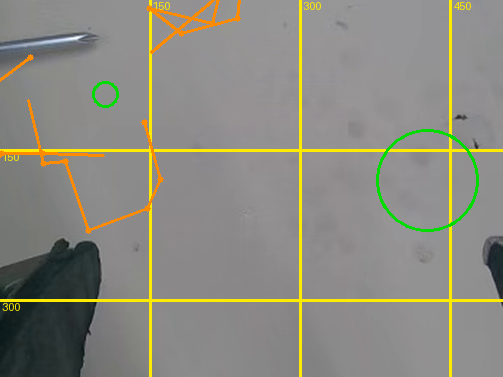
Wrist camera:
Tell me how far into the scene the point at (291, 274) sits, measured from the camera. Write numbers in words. one hundred seventy-eight millimetres
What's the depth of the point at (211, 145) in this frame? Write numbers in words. one hundred ninety millimetres
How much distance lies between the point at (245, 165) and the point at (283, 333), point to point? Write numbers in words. fifty-six millimetres
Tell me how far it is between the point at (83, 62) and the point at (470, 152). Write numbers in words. one hundred forty-two millimetres
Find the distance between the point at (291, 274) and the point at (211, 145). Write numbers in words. fifty-one millimetres
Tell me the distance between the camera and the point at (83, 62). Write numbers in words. one hundred ninety-one millimetres
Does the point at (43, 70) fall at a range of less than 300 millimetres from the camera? yep
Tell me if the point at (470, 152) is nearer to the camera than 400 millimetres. yep
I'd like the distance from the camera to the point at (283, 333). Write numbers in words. one hundred seventy millimetres
